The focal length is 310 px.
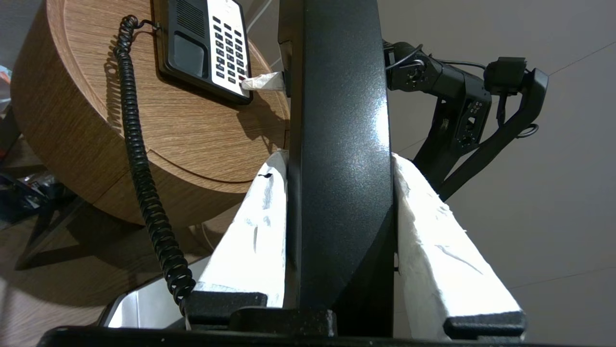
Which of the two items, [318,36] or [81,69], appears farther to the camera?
[81,69]

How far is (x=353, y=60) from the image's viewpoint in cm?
11.1

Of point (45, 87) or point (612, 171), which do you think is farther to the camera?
point (612, 171)

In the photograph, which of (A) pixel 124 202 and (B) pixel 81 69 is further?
(A) pixel 124 202

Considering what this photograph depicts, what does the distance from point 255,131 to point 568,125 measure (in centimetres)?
78.1

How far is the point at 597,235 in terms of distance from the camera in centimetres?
78.2

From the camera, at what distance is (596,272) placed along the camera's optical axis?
2.603 ft

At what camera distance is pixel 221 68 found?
1.604 ft

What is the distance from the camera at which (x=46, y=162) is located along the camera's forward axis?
403 millimetres

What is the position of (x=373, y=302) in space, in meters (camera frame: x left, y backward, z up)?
(-0.019, -0.090, -0.036)

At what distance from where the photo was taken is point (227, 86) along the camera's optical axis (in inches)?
19.28

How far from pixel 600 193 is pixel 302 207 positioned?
3.249 ft

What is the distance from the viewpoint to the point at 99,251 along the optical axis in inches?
31.63

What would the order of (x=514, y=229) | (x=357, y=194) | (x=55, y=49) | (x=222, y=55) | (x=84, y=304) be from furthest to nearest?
(x=514, y=229), (x=84, y=304), (x=222, y=55), (x=55, y=49), (x=357, y=194)

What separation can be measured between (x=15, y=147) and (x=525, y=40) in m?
1.311

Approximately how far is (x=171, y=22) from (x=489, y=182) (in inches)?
34.23

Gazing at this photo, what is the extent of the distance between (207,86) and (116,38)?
0.406 feet

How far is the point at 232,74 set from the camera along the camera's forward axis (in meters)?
0.505

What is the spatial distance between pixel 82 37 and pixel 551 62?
975 millimetres

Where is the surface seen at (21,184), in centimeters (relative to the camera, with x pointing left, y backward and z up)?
(67.4, -72.9, -1.4)

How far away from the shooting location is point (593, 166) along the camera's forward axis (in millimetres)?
765

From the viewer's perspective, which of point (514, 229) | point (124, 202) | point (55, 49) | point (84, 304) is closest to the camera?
point (55, 49)

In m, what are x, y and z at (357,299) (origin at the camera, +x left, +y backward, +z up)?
(-0.014, -0.089, -0.035)
